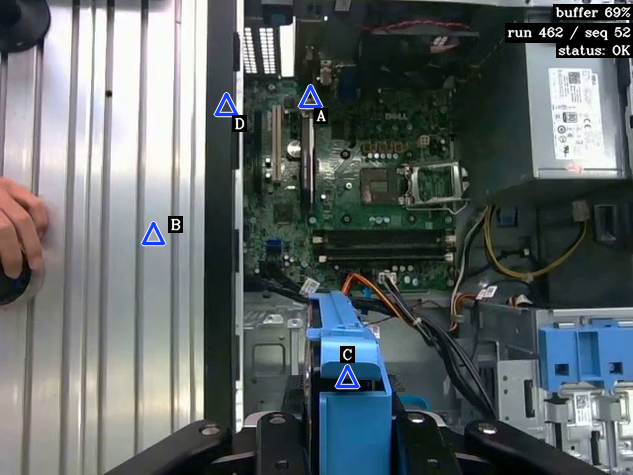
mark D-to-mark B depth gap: 0.160 metres
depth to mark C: 0.118 metres
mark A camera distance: 0.452 metres
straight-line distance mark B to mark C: 0.387 metres
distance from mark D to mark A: 0.188 metres
